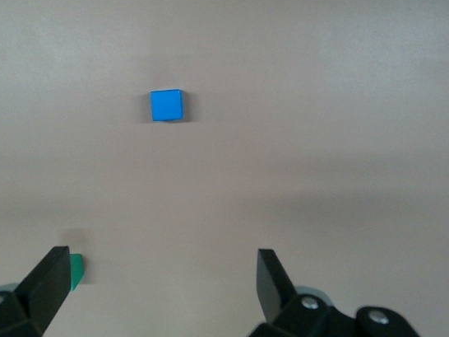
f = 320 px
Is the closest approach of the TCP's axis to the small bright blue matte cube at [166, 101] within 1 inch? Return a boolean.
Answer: false
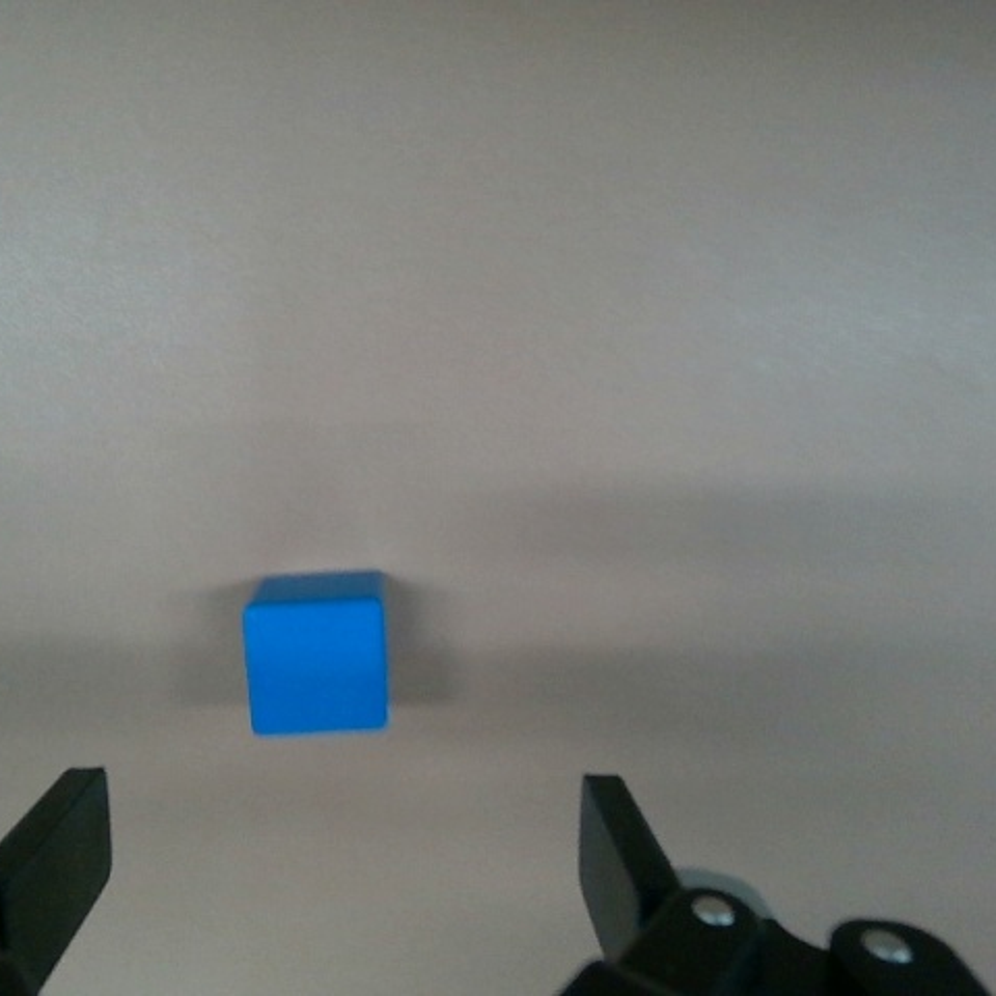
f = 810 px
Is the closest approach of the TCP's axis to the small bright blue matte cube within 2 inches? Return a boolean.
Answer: true
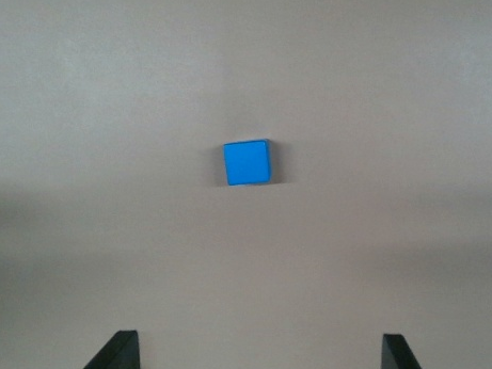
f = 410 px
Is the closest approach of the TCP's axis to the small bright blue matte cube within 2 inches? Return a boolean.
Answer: false
